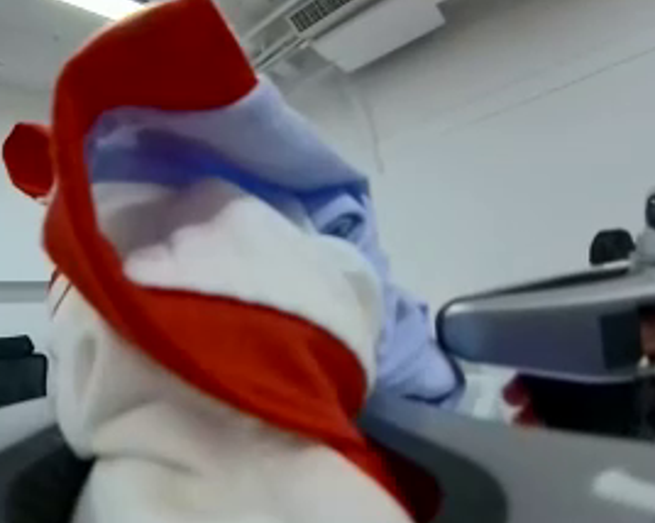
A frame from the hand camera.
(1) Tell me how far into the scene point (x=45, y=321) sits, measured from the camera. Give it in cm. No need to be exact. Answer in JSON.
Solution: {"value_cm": 216}
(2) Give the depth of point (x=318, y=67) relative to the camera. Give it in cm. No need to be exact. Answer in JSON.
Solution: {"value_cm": 294}
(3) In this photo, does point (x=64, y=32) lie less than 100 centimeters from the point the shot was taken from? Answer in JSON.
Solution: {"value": false}
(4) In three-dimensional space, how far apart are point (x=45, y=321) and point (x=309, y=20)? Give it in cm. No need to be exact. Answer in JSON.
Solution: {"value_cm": 282}
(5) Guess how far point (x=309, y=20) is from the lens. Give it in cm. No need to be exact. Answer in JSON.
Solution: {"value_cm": 207}
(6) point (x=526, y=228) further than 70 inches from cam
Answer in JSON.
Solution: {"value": true}
